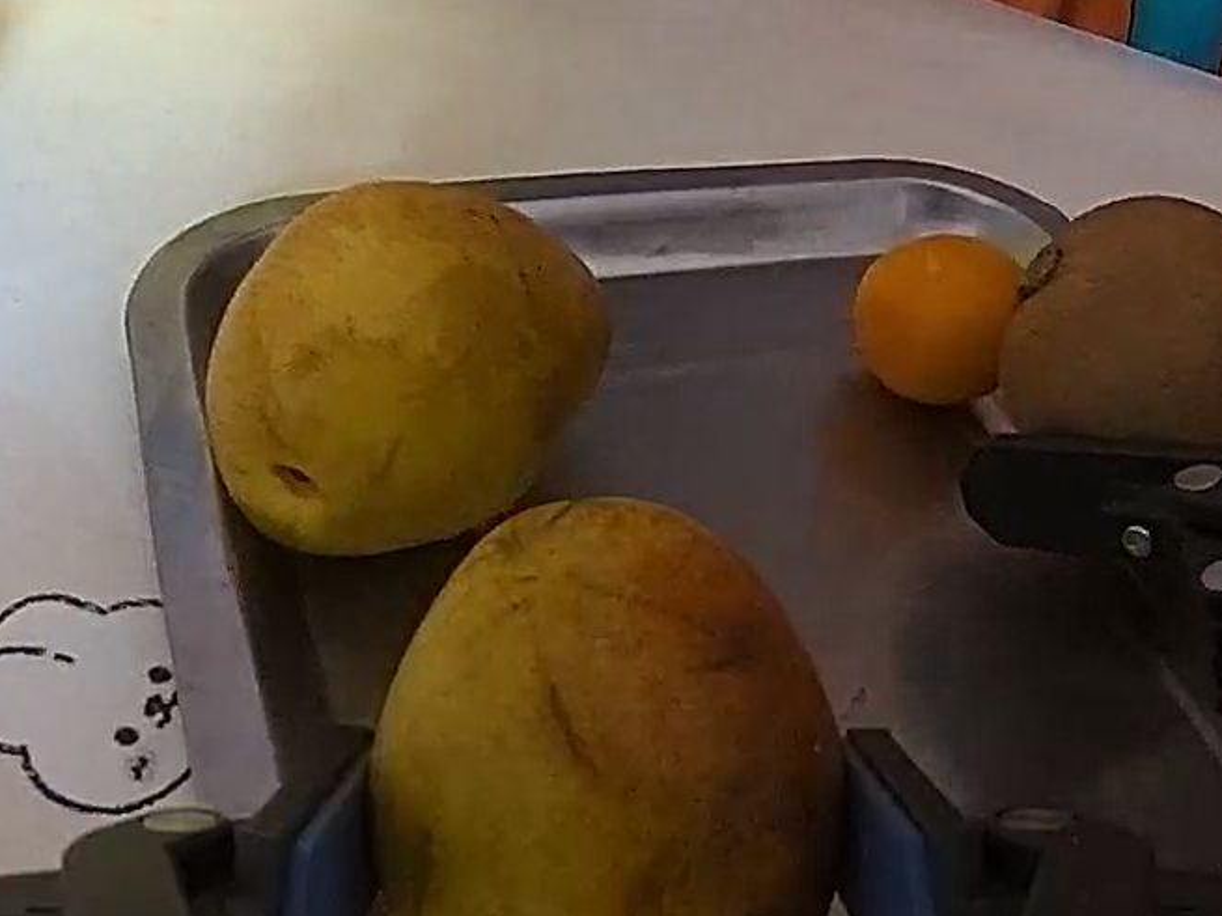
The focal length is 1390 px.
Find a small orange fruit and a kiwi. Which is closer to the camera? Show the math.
Small orange fruit: at (937, 318), depth ≈ 24.8 cm
Kiwi: at (1174, 329), depth ≈ 19.7 cm
Compare the depths: 19.7 < 24.8
Closer to the camera: kiwi
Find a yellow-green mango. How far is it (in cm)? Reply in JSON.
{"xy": [611, 812], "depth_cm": 11.8}
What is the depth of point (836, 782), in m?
0.129
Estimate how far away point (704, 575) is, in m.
0.135
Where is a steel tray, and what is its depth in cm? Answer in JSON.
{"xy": [743, 329], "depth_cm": 27.6}
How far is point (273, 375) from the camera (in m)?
0.185
